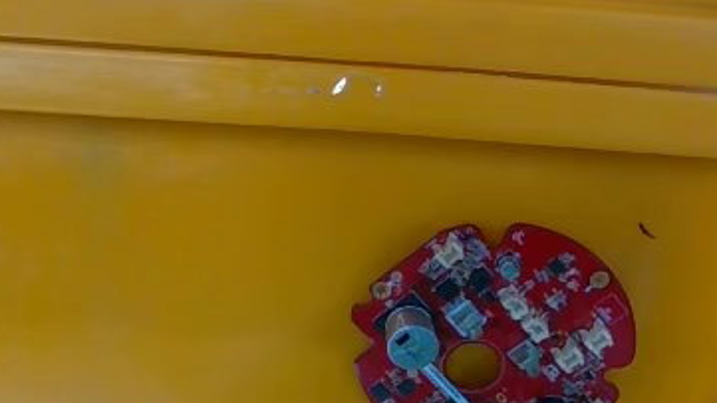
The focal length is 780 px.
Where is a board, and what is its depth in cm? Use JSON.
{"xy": [495, 346], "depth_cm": 26.1}
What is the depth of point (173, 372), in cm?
27.2
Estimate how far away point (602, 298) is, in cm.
25.1
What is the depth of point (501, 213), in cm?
25.7
